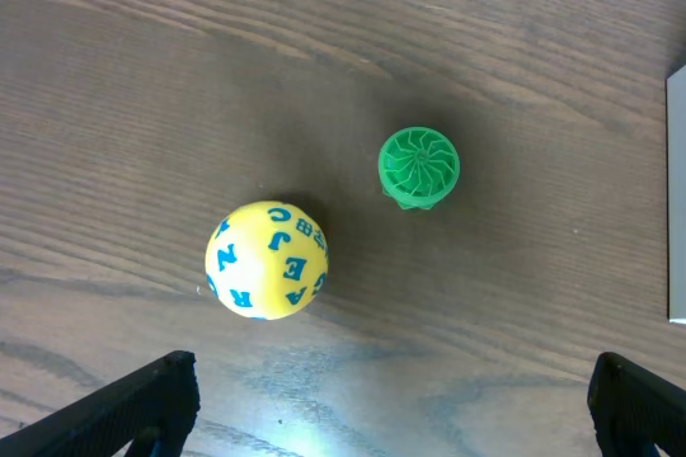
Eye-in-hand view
Input: Say whether the yellow ball is less than 12 inches from the pincer tips. Return a boolean.
Output: True
Input: Is 4.3 inches more than the distance from the fingertips to the green toy? Return a boolean.
Output: False
